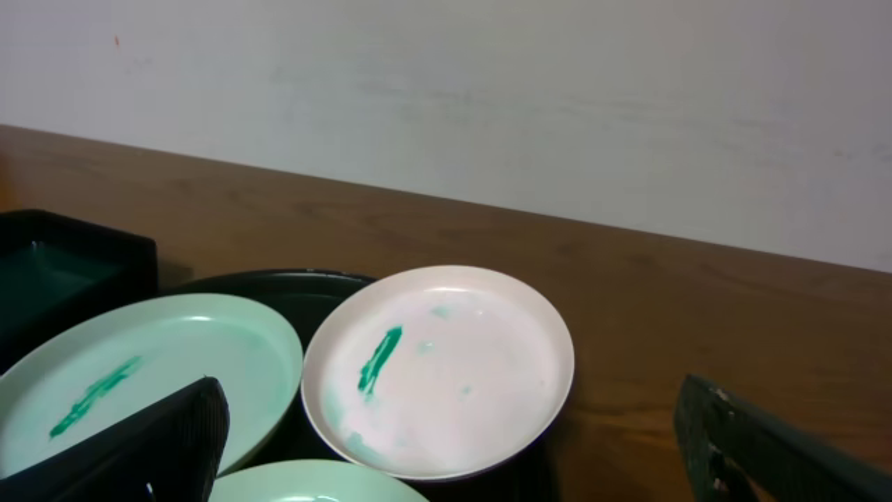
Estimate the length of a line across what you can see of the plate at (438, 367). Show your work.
Actual size ≈ 17.9 cm
Opposite edges: (304, 373), (572, 373)
Size in pixels = 572 - 304 = 268 px
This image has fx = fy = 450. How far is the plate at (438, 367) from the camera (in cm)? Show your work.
Distance = focal length * actual size / size in pixels = 450 * 17.9 / 268 = 30.1 cm
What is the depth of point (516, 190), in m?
0.610
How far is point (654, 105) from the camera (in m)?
0.519
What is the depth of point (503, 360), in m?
0.325
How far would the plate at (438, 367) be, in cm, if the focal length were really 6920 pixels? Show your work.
Distance = focal length * actual size / size in pixels = 6920 * 17.9 / 268 = 462.2 cm
